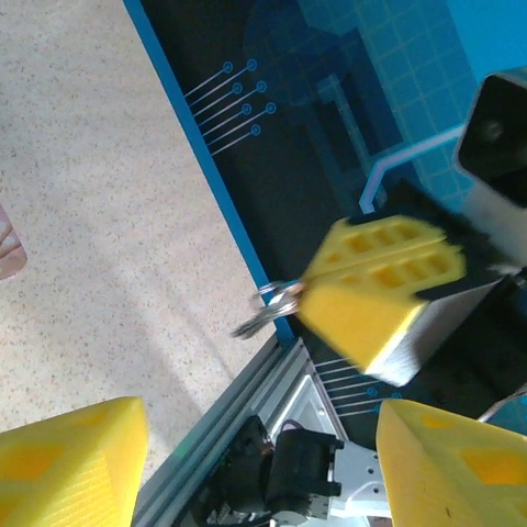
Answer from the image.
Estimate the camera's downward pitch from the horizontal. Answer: roughly 29 degrees
